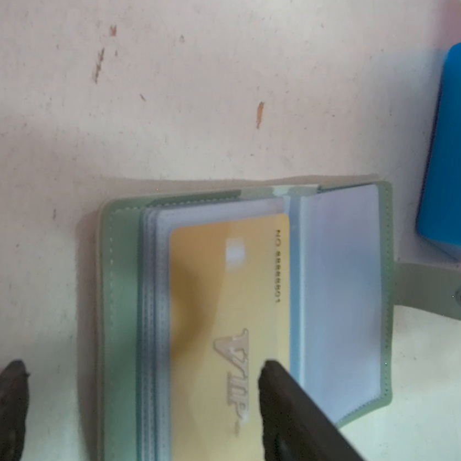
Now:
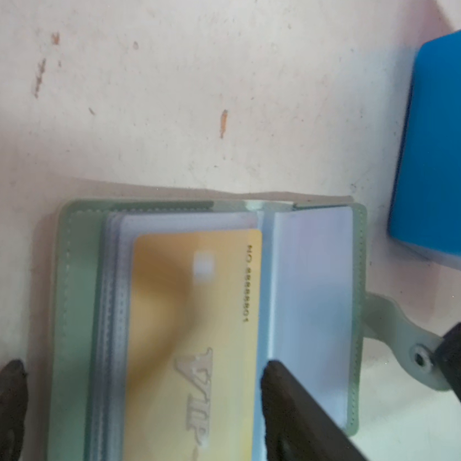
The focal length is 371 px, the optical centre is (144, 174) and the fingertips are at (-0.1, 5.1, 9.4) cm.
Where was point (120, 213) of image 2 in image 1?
[155, 208]
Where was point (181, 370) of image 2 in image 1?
[219, 350]
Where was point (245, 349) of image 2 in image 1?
[279, 328]
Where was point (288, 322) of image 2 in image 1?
[319, 299]
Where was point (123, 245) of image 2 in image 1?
[160, 238]
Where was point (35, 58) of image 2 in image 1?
[95, 47]
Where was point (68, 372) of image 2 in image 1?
[116, 355]
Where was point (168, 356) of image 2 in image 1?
[206, 339]
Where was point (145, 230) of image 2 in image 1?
[180, 223]
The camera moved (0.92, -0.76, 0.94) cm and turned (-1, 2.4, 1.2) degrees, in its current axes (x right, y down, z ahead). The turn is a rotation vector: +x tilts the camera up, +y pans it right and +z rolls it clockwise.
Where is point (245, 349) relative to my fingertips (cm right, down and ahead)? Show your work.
Match in image 1: (279, 328)
Lens distortion: small
Without the rotation = (279, 328) rotated by (1, -2.4, -1.2) degrees = (264, 316)
Shift in y = 316 − 349 = -33 px
Pixels from centre = 316 − 174 = 142 px
Depth = (focal length × move down − pixels from centre × move ahead) ÷ shift = (371 × (-0.76) − 142 × 0.94) ÷ (-33) = (-281.96 − 133.48) ÷ (-33) = -415.44 ÷ (-33) = 12.6 cm
Right of the camera ≈ 3.4 cm
Down from the camera ≈ 5.6 cm
Offset = (right, down, depth) − fingertips = (3.4, 5.6, 12.6) − (-0.1, 5.1, 9.4) = (3.5, 0.5, 3.2) cm
Is that point where the fingertips would close? no
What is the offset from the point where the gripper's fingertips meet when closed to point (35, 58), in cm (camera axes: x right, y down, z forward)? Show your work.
Match in image 1: (95, 47)
Lens distortion: small
Without the rotation = (95, 47) rotated by (1, -2.4, -1.2) degrees = (76, 40)
Shift in x = 76 − 35 = 41 px
Pixels from centre = 76 − 144 = -68 px
Depth = (focal length × move right − pixels from centre × move ahead) ÷ shift = (371 × 0.92 − (-68) × 0.94) ÷ 41 = (341.32 − (-63.92)) ÷ 41 = 405.24 ÷ 41 = 9.9 cm
Right of the camera ≈ -2.9 cm
Down from the camera ≈ -2.9 cm
Offset = (right, down, depth) − fingertips = (-2.9, -2.9, 9.9) − (-0.1, 5.1, 9.4) = (-2.8, -8.0, 0.5) cm
Is that point where the fingertips would close? no
